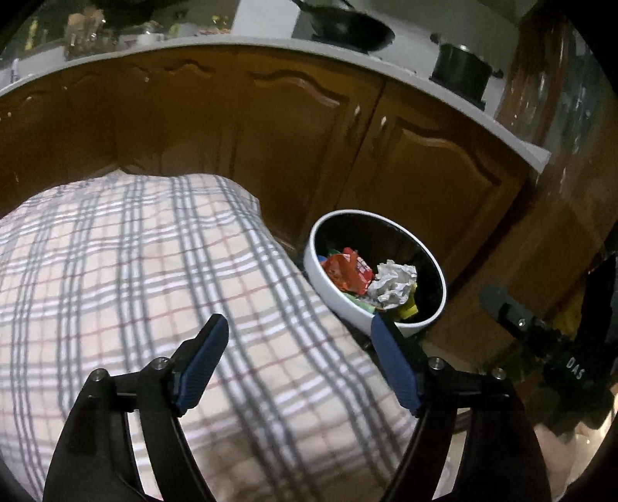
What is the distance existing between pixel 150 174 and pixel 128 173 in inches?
11.06

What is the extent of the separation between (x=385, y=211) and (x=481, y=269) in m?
0.399

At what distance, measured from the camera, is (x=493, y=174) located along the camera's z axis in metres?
0.427

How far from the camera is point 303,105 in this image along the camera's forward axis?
1.827 feet

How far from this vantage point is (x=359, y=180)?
2.022ft

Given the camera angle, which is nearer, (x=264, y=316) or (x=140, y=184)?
(x=264, y=316)

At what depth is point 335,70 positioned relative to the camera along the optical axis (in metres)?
0.466

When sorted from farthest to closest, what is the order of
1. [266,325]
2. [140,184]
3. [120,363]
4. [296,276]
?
1. [140,184]
2. [296,276]
3. [266,325]
4. [120,363]

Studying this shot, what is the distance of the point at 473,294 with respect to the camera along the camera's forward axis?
0.635 meters

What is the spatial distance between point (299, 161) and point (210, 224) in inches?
18.16

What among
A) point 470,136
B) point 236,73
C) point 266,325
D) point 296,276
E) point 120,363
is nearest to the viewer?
point 120,363

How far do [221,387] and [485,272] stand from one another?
2.613 feet

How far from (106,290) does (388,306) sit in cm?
32.1

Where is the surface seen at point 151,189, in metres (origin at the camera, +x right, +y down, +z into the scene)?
(-0.220, -0.095, 0.303)

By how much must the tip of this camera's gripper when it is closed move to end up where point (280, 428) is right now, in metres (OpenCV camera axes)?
(-0.011, 0.089, 0.003)

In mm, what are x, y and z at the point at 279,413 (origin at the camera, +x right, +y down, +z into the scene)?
(-13, 117, 144)

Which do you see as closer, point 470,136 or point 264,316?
point 264,316

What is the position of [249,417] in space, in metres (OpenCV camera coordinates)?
(-0.035, 0.119, 0.140)

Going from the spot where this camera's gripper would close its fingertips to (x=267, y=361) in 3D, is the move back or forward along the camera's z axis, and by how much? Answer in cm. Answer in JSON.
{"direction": "forward", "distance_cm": 5.4}

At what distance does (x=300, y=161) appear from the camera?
26.00 inches

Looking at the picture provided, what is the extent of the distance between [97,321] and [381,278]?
320 millimetres

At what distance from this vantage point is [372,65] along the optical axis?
0.406 m

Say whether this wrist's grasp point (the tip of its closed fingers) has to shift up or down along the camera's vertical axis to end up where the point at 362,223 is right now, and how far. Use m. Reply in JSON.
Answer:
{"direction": "up", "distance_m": 0.081}

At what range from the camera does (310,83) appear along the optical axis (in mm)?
513

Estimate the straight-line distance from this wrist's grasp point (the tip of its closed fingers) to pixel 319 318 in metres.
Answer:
0.097

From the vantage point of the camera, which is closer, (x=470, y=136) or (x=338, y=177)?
(x=470, y=136)

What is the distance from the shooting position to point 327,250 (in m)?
0.348
